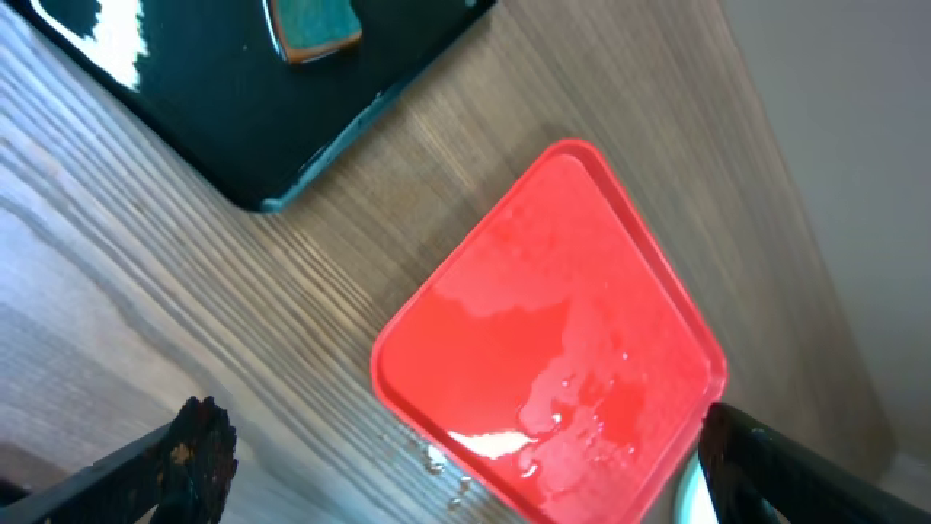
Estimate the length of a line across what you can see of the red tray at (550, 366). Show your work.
True size: about 29.5 cm
Edges: (467, 471), (663, 256)
Apparent size = sqrt((663 - 467)^2 + (471 - 256)^2) = 291 px
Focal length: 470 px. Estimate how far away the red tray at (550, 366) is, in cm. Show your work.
Depth = focal length * true size / apparent size = 470 * 29.5 / 291 = 47.6 cm
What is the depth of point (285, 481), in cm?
36.8
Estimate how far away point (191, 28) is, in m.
0.297
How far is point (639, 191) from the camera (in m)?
0.493
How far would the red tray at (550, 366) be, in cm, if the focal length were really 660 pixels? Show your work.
Depth = focal length * true size / apparent size = 660 * 29.5 / 291 = 66.9 cm
